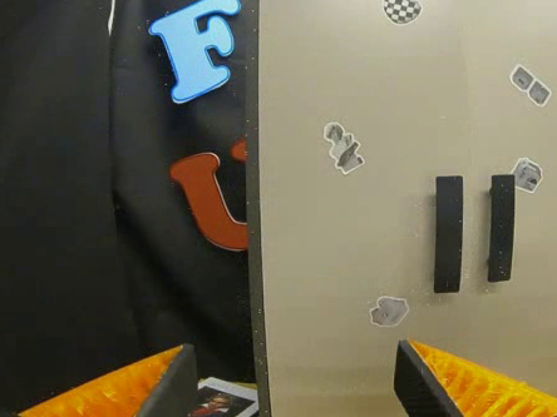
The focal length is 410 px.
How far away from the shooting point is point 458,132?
426 millimetres

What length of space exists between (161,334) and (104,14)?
1.052 metres

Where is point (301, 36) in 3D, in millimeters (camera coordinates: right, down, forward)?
(25, -225, 432)

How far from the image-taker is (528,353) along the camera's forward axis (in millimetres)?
450

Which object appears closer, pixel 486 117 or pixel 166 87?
pixel 486 117

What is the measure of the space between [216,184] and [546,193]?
79.6 cm

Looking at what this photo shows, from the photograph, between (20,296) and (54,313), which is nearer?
(20,296)

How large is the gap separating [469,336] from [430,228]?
6.97 inches

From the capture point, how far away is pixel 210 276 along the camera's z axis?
1.093 m

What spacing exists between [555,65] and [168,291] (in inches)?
42.46

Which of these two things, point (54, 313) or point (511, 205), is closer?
point (511, 205)

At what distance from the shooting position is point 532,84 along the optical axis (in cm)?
40.5

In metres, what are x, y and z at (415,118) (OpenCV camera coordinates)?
(0.155, -0.115, 0.431)

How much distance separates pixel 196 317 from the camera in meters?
1.119

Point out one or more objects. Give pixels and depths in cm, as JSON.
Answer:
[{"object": "beige cabinet", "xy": [423, 193], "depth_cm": 44.0}]

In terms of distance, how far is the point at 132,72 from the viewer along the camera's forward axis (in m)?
1.004

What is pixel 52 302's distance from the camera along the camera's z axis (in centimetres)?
80.6

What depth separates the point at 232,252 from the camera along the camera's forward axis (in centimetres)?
107.6
